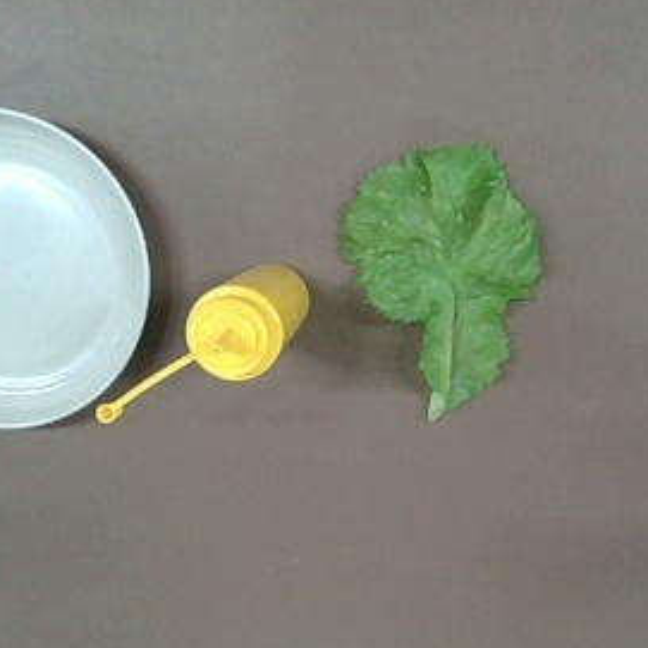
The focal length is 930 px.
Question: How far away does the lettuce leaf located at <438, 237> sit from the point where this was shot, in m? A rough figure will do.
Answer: about 0.56 meters

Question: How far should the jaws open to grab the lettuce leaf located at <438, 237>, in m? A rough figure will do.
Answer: about 0.11 meters

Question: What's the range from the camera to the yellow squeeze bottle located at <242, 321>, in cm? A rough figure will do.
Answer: about 44 centimeters

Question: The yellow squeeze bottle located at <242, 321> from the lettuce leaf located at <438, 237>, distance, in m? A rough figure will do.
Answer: about 0.17 meters

